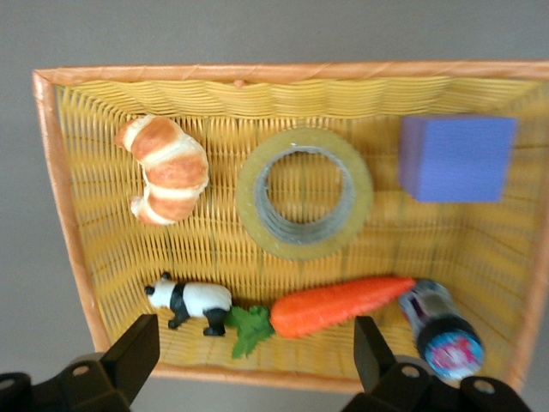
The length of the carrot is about 13.9 cm.
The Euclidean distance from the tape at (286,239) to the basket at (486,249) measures 18.0 cm.
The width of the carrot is 3.4 cm.
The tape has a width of 11.0 cm.
